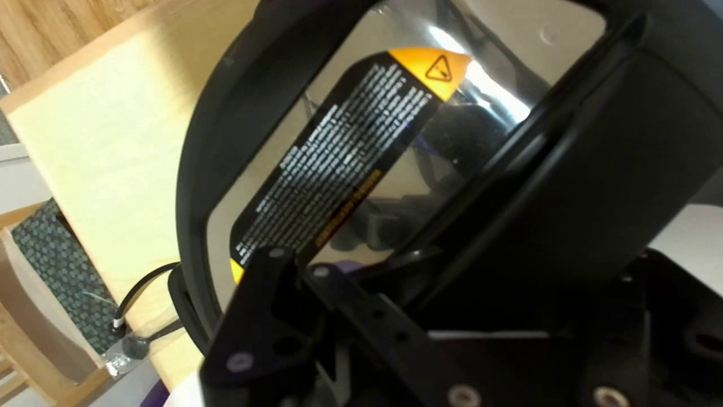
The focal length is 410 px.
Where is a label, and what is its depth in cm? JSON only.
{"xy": [395, 86], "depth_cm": 15.0}
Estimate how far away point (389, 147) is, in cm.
15.5
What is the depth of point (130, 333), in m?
0.557
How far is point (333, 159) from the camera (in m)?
0.160
